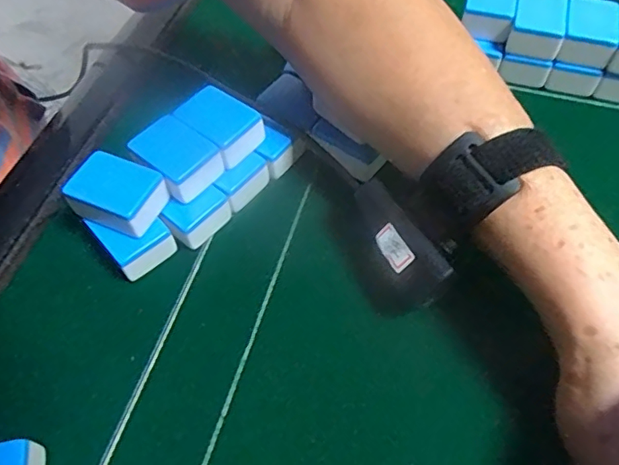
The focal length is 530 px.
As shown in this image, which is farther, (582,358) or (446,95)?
(446,95)

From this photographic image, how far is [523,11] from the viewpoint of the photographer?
36.3 centimetres

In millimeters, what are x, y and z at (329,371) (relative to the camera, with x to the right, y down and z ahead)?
(10, 75, 284)

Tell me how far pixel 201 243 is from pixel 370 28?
0.154 meters

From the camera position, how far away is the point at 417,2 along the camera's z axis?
0.261 m

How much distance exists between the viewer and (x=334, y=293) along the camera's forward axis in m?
0.309

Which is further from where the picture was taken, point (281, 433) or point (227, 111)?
point (227, 111)

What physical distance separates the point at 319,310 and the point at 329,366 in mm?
34

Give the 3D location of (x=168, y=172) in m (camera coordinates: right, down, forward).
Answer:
(-0.079, -0.033, 0.295)

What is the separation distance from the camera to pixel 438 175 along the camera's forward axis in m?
0.249

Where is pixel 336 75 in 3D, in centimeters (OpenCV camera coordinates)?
(1.4, -8.2, 27.5)

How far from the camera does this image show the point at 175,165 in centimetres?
29.8

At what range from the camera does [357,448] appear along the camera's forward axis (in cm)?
26.4

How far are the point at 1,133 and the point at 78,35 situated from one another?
1.333 ft

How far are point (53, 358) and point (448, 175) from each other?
22.9cm

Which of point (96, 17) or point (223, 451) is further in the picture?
point (96, 17)

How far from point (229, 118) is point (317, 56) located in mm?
69

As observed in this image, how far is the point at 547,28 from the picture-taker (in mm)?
356

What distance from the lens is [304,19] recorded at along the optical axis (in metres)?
0.280

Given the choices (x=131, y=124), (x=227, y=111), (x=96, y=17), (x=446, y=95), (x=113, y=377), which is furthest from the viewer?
(x=96, y=17)

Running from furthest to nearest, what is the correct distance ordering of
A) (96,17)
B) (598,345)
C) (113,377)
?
(96,17) > (113,377) > (598,345)

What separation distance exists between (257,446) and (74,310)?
5.20 inches

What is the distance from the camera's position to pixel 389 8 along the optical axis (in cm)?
25.9
